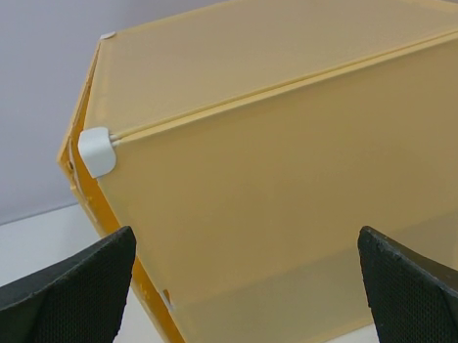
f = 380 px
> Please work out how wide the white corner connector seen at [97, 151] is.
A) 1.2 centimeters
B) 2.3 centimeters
B)
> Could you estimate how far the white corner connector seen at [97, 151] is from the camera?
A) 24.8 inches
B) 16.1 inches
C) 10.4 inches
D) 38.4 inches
C)
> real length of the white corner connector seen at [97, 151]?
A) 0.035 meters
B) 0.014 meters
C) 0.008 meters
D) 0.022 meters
A)
